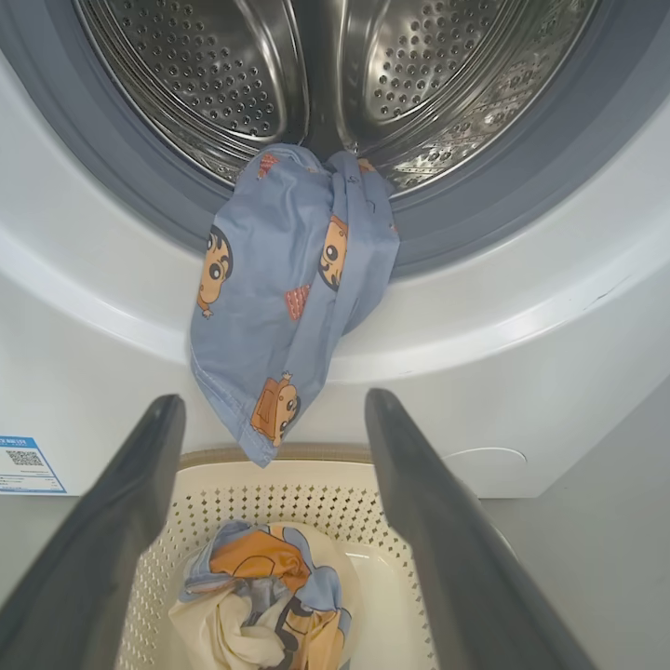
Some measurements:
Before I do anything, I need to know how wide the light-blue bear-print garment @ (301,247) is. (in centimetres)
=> 9.4 cm wide.
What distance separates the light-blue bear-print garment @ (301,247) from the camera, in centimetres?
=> About 26.4 cm from the camera.
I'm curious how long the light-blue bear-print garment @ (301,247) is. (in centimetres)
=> Maybe 18.6 cm.
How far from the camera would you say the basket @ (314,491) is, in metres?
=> Around 0.413 m.
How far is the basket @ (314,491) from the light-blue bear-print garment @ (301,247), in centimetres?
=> I'd say 24.4 cm.
